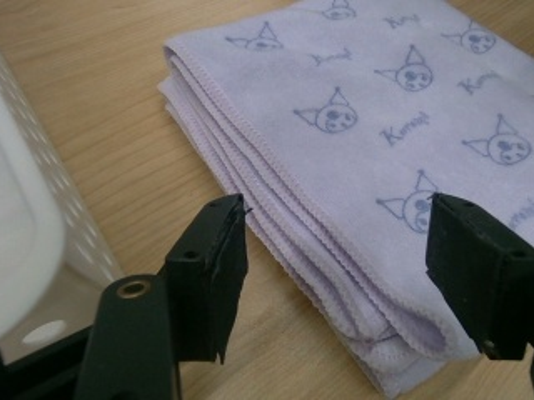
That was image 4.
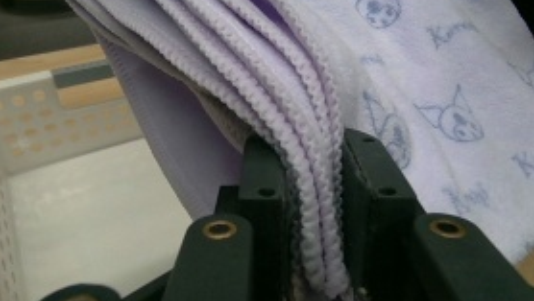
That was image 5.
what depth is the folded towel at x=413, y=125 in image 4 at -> The folded towel at x=413, y=125 in image 4 is at a depth of 16.5 centimetres.
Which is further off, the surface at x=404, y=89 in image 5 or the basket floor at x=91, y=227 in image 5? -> Of the pair the surface at x=404, y=89 in image 5 and the basket floor at x=91, y=227 in image 5, the one farther out is the basket floor at x=91, y=227 in image 5.
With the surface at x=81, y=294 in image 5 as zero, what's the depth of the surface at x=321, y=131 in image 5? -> Behind the surface at x=81, y=294 in image 5, at a greater camera distance, sits the surface at x=321, y=131 in image 5, by 3.5 centimetres.
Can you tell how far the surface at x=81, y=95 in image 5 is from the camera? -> From the lens, the surface at x=81, y=95 in image 5 is about 41.0 centimetres away.
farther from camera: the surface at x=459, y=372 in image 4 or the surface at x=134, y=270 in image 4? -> Comparing the surface at x=134, y=270 in image 4 and the surface at x=459, y=372 in image 4, the more distant object is the surface at x=134, y=270 in image 4.
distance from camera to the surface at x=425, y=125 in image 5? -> From where the picture was taken, the surface at x=425, y=125 in image 5 is about 15.2 centimetres away.
